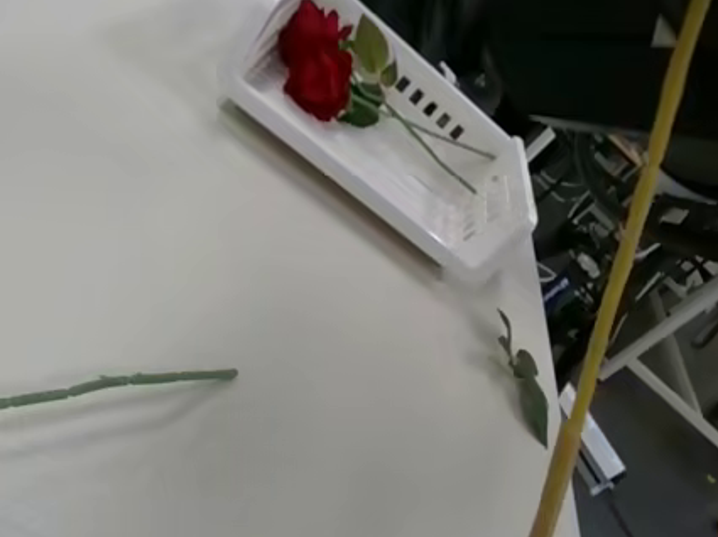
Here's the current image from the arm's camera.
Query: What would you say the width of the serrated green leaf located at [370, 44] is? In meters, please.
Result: 0.044 m
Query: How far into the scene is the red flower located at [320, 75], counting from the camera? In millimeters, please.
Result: 741 mm
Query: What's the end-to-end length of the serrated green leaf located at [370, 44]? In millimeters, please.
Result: 63 mm
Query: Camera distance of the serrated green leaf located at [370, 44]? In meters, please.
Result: 0.849 m
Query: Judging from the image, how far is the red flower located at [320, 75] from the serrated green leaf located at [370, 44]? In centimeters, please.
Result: 14.1 cm
